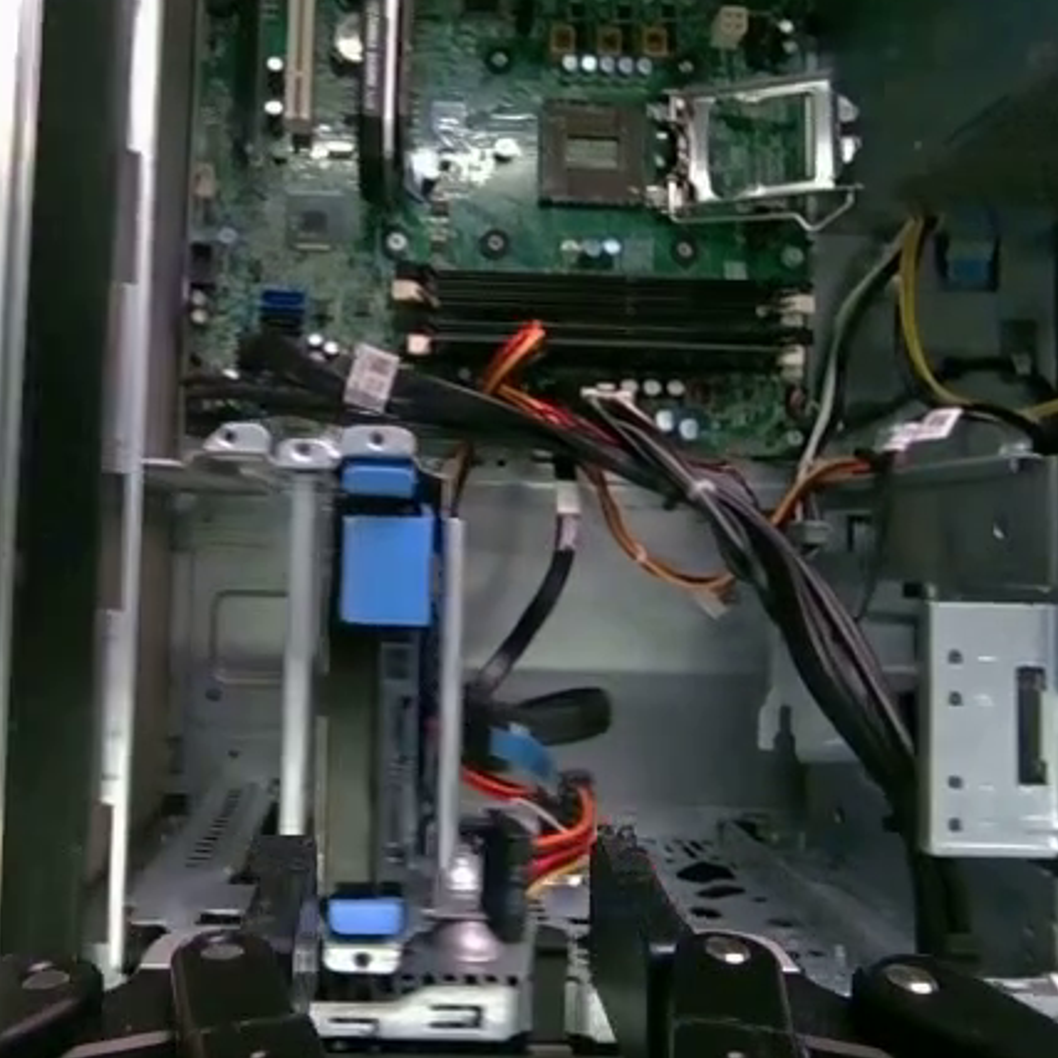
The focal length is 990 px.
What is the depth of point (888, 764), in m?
0.264
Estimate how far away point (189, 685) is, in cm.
38.6
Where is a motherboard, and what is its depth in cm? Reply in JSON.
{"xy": [501, 107], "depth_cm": 39.0}
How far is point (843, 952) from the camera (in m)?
0.270
